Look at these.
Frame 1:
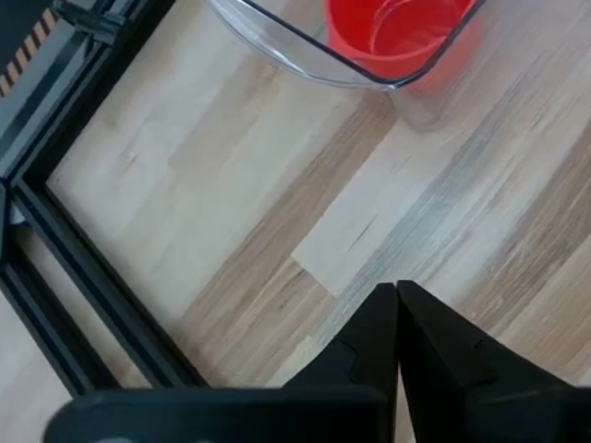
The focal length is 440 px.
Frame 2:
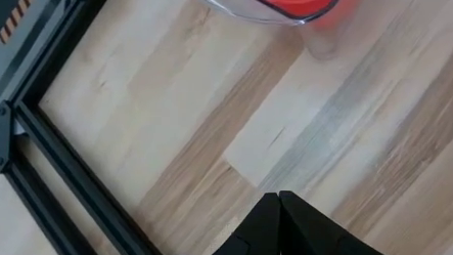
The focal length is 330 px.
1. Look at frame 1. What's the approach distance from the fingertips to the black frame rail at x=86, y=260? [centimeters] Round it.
20
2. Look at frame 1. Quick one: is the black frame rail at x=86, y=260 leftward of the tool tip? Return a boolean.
true
